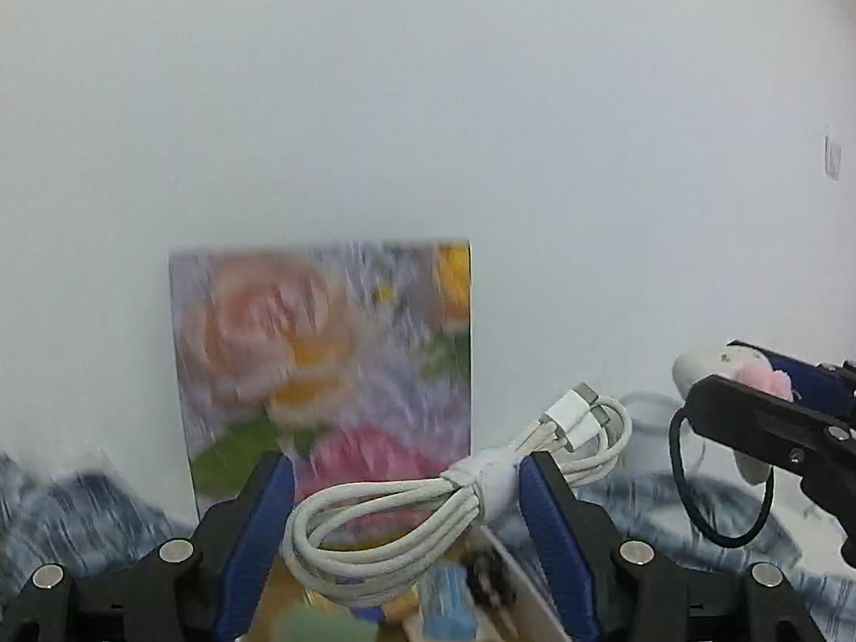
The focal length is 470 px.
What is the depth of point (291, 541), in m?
0.103
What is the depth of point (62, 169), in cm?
34.6
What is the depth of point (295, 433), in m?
0.441
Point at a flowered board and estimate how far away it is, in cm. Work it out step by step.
Location: (332, 357)
Edge pixels: (179, 384), (469, 361)
Span in the image = sqrt((469 - 179)**2 + (384 - 361)**2) = 291 px
Actual span ~ 28.8 cm
Distance from the camera = focal length * actual span / span in the image = 470 * 28.8 / 291 = 46.5 cm
